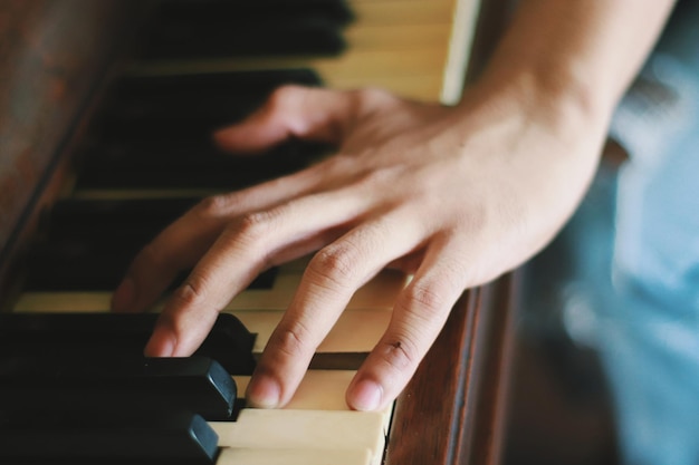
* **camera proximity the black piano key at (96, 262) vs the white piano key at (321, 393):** white piano key
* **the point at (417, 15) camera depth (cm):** 48
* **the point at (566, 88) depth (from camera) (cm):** 43
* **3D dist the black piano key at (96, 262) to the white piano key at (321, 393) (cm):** 11
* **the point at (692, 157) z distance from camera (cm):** 46
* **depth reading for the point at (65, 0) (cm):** 42
